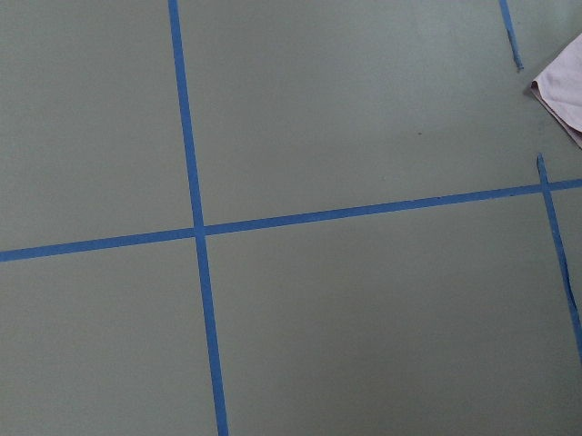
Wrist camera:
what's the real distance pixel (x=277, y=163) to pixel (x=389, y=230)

142 mm

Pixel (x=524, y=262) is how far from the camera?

480 mm

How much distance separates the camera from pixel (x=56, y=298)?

409 mm

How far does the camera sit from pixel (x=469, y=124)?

495 mm

